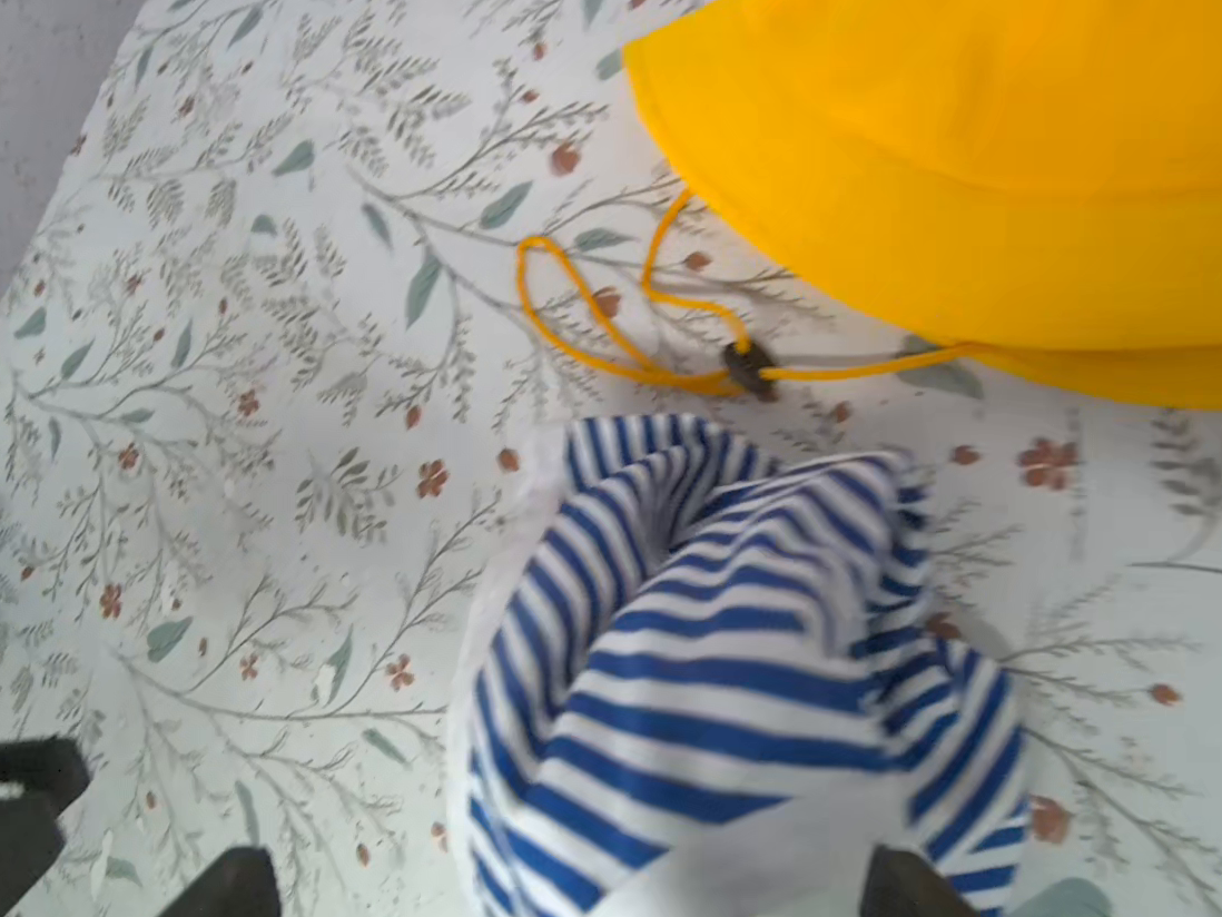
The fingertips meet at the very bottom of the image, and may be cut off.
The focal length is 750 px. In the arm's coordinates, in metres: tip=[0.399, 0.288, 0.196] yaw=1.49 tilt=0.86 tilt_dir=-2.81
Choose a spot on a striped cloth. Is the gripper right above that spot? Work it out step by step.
Striped cloth: at (709, 673)
Where the gripper would land: (702, 826)
Offset right in the image ≈ 0.002 m
Offset up in the image ≈ 0.028 m
Image right, in the arm's axes = (cos(yaw), sin(yaw)) = (cos(1.49), sin(1.49)) = (0.081, 0.997)
Image up, in the arm's axes = (-sin(yaw), cos(yaw)) = (-0.997, 0.081)
Move = offset right * image right + offset up * image up = 0.002 * (0.081, 0.997) + 0.028 * (-0.997, 0.081) = (-0.028, 0.004) m
Goal = tip + move = (0.399, 0.288) + (-0.028, 0.004) = (0.371, 0.292) m
Length of the move = sqrt((-0.028)^2 + 0.004^2) = 0.028 m
Lined up (within 0.02 m)? 0.028 >= 0.02, so no
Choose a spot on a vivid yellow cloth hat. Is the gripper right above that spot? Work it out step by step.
Vivid yellow cloth hat: at (1170, 112)
Where the gripper would land: (702, 826)
Offset right in the image ≈ 0.135 m
Offset up in the image ≈ 0.183 m
Image right, in the arm's axes = (cos(yaw), sin(yaw)) = (cos(1.49), sin(1.49)) = (0.081, 0.997)
Image up, in the arm's axes = (-sin(yaw), cos(yaw)) = (-0.997, 0.081)
Move = offset right * image right + offset up * image up = 0.135 * (0.081, 0.997) + 0.183 * (-0.997, 0.081) = (-0.172, 0.149) m
Goal = tip + move = (0.399, 0.288) + (-0.172, 0.149) = (0.227, 0.437) m
Length of the move = sqrt((-0.172)^2 + 0.149^2) = 0.228 m
Lined up (within 0.02 m)? 0.228 >= 0.02, so no
